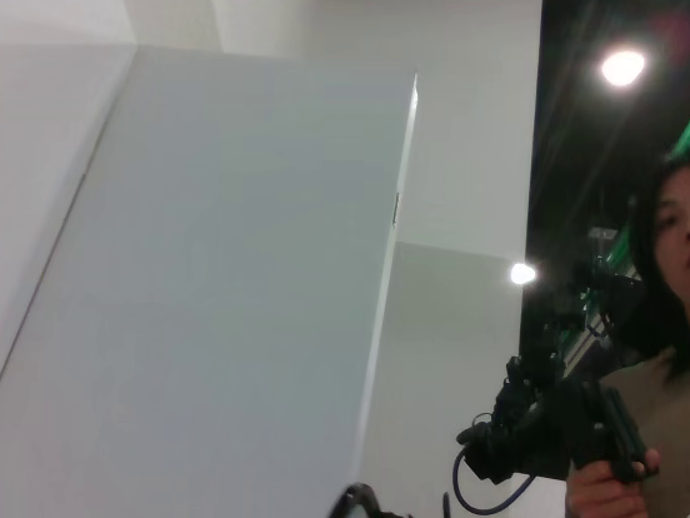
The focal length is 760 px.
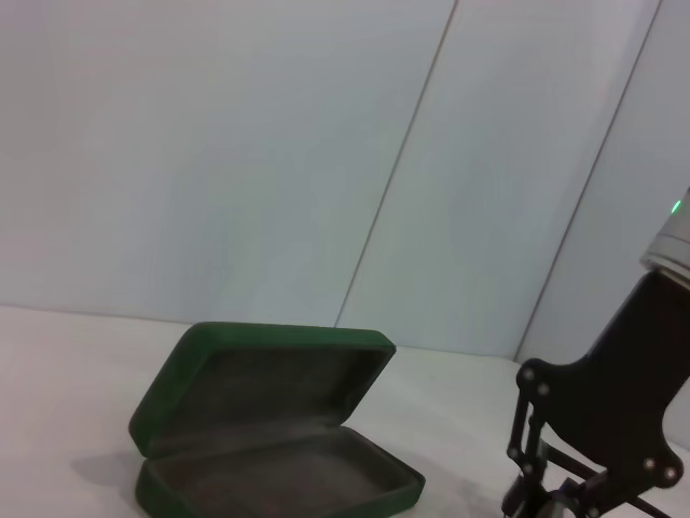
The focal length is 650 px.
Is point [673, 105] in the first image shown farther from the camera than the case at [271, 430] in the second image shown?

yes

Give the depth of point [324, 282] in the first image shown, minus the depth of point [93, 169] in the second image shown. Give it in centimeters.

38.8

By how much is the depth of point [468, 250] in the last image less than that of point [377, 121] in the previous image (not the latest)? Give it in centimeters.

16.6

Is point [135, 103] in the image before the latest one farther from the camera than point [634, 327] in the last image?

yes

